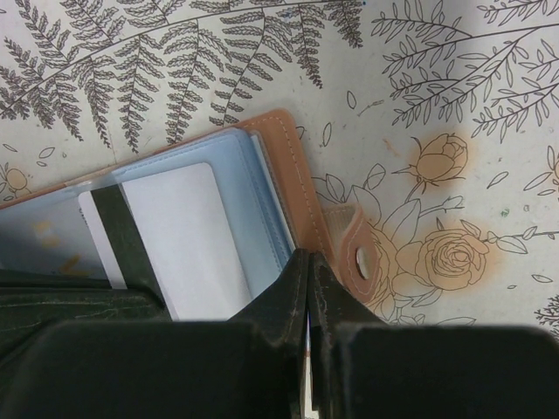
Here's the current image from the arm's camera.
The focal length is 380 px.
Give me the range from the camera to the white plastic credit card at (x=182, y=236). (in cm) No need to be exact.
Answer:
Close to 15 centimetres.
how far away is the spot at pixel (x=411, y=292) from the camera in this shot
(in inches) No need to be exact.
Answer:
I'd say 6 inches.
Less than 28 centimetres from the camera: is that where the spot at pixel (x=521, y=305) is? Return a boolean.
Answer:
true
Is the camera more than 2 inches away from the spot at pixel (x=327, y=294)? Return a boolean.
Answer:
true
